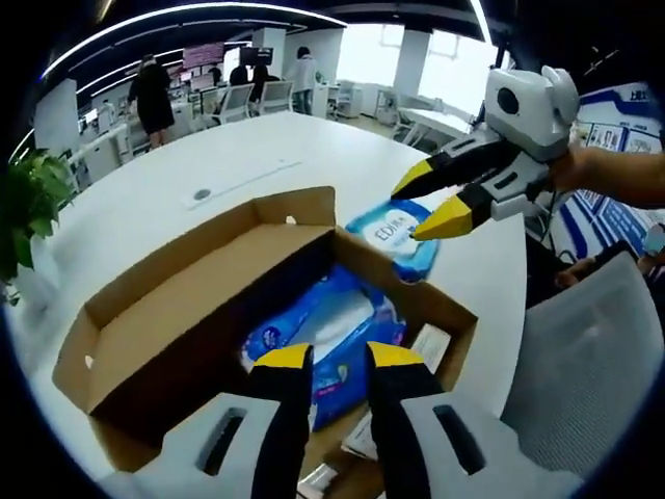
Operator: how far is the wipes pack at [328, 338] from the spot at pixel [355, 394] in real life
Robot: They're about 5.2cm apart.
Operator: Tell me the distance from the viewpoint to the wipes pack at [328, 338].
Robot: Estimated at 16.4cm.
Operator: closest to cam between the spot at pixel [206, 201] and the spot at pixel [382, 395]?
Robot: Pretty sure it's the spot at pixel [382, 395].
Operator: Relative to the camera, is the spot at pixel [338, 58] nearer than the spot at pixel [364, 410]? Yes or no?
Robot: no
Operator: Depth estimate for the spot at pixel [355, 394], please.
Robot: Roughly 14.4cm from the viewpoint.
